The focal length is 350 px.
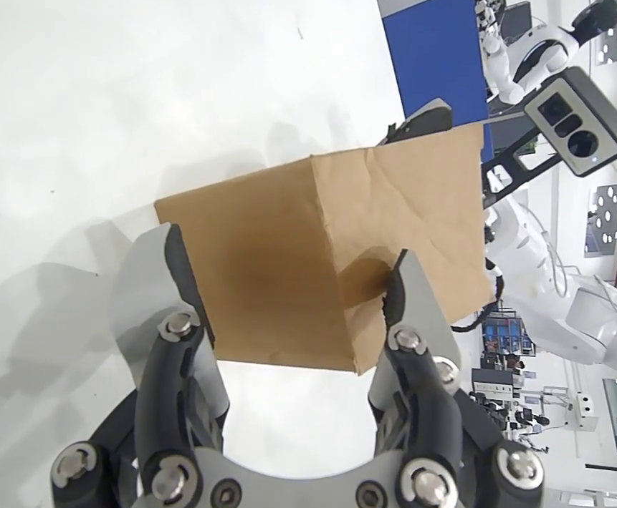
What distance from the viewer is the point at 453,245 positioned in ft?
0.489

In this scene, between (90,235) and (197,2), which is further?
(197,2)

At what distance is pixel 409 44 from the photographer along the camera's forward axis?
3.059 feet

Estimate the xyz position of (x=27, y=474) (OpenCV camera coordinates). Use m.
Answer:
(-0.090, 0.071, 0.099)

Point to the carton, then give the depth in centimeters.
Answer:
(309, 259), 11.0 centimeters

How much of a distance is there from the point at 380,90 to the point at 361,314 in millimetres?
433

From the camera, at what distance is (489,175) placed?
30.2 centimetres

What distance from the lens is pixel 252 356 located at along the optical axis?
0.451ft

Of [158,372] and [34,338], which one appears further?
[34,338]

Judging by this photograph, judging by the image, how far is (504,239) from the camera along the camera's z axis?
1.253 ft

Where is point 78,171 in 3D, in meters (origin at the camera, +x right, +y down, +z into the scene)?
(-0.085, -0.031, 0.122)

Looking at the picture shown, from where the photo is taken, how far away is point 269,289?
0.399 feet

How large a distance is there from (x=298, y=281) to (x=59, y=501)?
80 mm

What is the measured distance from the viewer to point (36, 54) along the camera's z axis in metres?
0.111

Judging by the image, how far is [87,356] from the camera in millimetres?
120

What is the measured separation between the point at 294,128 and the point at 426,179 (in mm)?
154

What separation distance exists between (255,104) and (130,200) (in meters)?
0.117

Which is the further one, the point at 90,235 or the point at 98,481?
the point at 90,235
